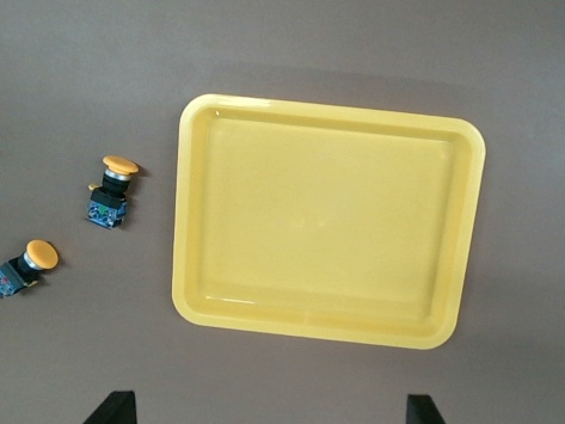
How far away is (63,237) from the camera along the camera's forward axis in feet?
1.907

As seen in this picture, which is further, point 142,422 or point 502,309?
point 142,422

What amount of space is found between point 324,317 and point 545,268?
0.269 meters

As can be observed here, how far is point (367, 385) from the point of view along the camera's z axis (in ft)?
1.860

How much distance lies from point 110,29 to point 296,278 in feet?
1.170

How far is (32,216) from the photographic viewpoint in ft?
1.908

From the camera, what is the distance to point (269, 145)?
540 millimetres

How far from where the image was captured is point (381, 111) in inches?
19.75

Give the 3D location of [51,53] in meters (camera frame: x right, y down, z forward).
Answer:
(-0.263, -0.181, 0.551)

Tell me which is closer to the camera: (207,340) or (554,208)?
(554,208)

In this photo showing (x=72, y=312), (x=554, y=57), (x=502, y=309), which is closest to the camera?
(x=554, y=57)

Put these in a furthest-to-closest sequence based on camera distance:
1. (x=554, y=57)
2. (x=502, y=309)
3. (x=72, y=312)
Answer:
1. (x=72, y=312)
2. (x=502, y=309)
3. (x=554, y=57)

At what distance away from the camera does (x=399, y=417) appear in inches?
22.38

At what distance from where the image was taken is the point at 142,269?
1.893 feet

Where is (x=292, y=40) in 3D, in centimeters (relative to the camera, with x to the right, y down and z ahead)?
(1.1, -19.0, 52.2)

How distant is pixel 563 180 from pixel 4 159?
0.659 metres

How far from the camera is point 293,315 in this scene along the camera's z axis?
0.554 m

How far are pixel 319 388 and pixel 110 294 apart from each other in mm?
289

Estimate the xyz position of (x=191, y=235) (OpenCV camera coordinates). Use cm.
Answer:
(-10.5, 2.8, 54.4)

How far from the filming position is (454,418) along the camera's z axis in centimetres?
56.1

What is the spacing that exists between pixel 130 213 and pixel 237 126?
167mm

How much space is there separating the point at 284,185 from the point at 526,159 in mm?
277

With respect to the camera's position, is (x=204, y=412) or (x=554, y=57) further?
(x=204, y=412)
